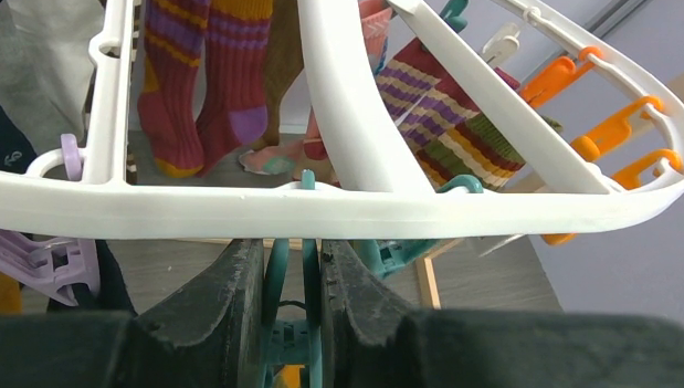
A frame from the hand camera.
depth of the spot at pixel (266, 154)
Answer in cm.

63.7 cm

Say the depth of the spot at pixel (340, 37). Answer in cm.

17.3 cm

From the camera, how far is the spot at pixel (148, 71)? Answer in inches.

19.1 in

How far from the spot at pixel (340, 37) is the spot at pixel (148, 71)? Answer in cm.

38.0 cm

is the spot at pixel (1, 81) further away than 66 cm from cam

nope

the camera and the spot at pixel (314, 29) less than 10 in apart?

yep

